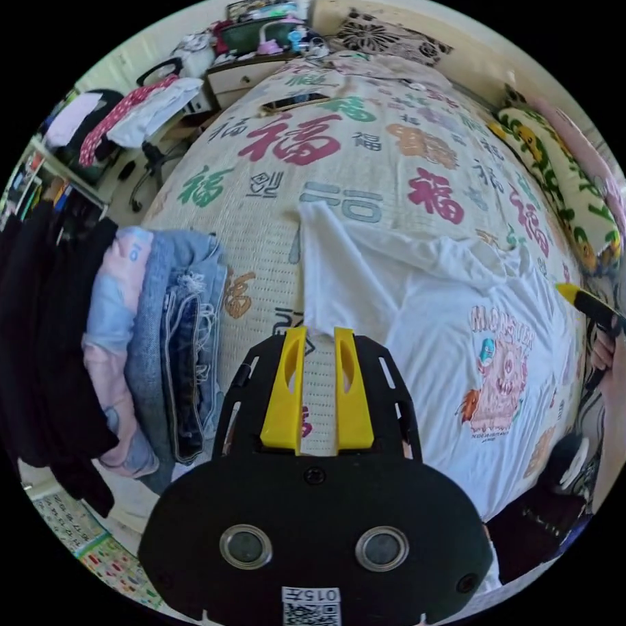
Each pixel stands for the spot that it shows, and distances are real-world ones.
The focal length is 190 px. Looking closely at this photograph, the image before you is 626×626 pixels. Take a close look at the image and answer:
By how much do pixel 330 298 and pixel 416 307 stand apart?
4.73 inches

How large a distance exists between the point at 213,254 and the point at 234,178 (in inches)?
7.10

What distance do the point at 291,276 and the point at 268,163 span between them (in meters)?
0.23

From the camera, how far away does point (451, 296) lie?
243mm

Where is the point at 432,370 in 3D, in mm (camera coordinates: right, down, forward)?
(165, 78, 228)

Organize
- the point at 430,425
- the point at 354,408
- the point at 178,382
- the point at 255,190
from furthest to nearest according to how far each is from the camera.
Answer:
the point at 255,190
the point at 430,425
the point at 178,382
the point at 354,408

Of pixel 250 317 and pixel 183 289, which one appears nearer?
pixel 183 289

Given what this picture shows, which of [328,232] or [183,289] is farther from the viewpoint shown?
[328,232]

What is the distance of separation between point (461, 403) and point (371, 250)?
0.885ft

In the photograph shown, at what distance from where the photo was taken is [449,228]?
260 millimetres

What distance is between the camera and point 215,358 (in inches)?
8.47

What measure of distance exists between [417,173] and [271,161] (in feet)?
0.89

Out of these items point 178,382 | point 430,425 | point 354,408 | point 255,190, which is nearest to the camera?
point 354,408

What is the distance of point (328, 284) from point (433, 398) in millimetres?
218

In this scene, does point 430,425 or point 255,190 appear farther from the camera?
point 255,190

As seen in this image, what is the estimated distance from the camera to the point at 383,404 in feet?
0.23

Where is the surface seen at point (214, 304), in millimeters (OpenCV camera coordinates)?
(-117, -11, 213)

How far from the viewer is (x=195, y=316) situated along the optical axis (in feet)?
0.57

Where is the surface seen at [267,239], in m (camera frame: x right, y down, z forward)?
(-0.064, -0.103, 0.254)

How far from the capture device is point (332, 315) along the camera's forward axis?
23.8 centimetres

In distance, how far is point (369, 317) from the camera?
238mm

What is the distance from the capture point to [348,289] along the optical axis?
0.24 metres

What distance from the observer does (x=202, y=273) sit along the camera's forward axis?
0.19m
